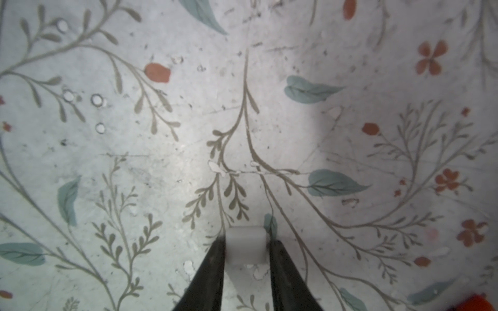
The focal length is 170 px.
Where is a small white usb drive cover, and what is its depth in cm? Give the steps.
Location: (244, 238)
Edge pixels: (247, 226), (247, 264)
Apparent size = 264 - 226 = 38 px
Actual size ≈ 2.1 cm
Distance = focal length * actual size / apparent size = 170 * 2.1 / 38 = 9.4 cm
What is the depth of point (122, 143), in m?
0.083
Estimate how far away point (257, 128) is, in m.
0.082
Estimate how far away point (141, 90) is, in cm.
7.8
